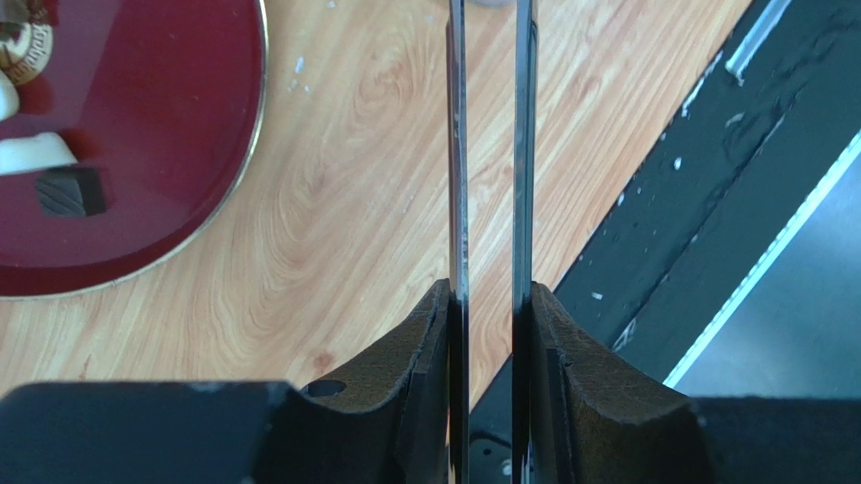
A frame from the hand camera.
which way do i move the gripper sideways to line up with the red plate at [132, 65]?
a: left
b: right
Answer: a
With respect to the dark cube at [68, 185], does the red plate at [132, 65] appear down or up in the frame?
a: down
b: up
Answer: b
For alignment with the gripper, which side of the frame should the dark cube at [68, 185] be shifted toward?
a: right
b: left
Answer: a
